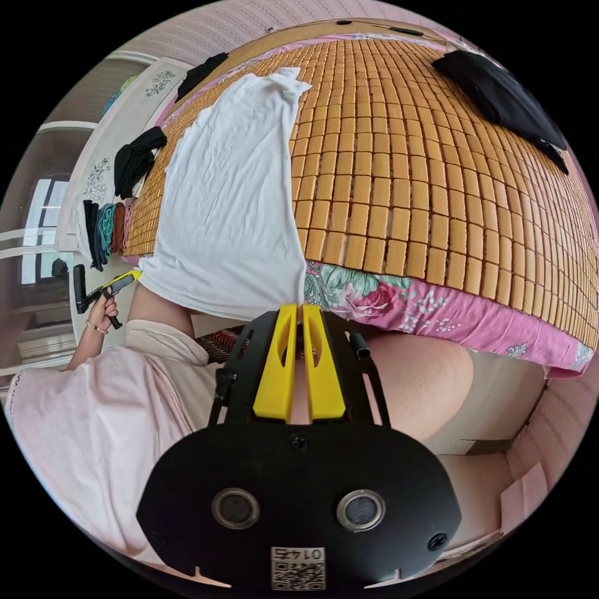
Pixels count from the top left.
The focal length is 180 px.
Pixel (222, 347) has a depth from the camera of 44 cm.
Pixel (420, 259) has a depth from the camera of 16 cm.
Pixel (398, 344) has a depth from the camera of 20 cm.
